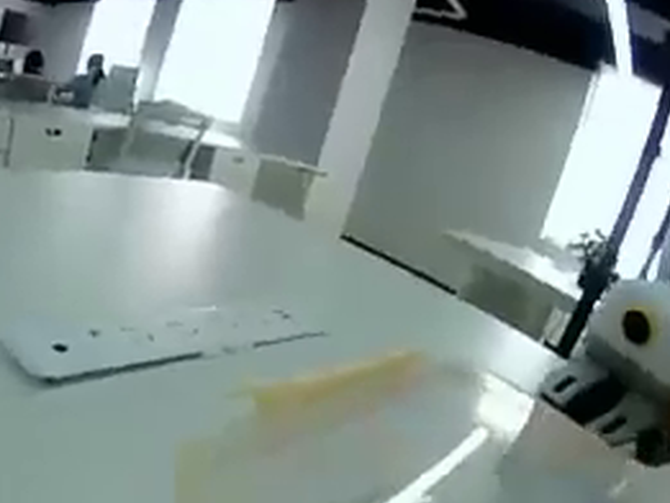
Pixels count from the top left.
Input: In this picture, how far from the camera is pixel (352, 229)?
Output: ~566 centimeters
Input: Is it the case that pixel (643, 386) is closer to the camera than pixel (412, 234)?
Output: yes
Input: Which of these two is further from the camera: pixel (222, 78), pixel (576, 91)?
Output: pixel (222, 78)
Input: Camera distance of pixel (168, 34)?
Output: ~610 centimeters
